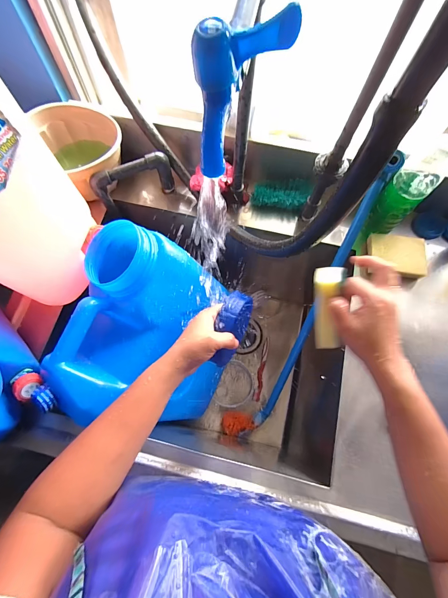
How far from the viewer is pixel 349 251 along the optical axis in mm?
562

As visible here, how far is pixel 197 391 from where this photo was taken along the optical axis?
0.62 metres

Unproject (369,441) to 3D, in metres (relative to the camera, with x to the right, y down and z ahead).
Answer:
(0.234, 0.229, 0.462)

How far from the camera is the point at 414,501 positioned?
325 mm

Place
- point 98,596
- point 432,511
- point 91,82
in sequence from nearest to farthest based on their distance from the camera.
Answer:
point 98,596 < point 432,511 < point 91,82

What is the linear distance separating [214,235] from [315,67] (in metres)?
0.51

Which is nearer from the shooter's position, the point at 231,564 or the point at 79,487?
the point at 231,564

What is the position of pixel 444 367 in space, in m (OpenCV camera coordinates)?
(0.383, 0.120, 0.502)

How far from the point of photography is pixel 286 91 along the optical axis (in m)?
0.60

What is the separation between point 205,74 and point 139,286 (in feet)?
1.00

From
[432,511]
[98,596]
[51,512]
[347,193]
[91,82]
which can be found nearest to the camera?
[98,596]

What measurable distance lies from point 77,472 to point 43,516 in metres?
0.04

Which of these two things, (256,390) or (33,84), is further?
(256,390)

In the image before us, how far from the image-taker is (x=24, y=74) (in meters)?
0.55

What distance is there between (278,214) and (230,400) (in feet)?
1.69

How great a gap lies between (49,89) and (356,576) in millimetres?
835

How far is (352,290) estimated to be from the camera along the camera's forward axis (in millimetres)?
360

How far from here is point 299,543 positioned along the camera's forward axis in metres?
0.23

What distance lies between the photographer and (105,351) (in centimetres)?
46.5

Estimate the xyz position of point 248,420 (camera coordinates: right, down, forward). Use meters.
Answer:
(0.064, 0.322, 0.759)

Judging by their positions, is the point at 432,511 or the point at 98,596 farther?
the point at 432,511

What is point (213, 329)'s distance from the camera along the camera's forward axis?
39.4cm

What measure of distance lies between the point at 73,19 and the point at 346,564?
2.862 feet
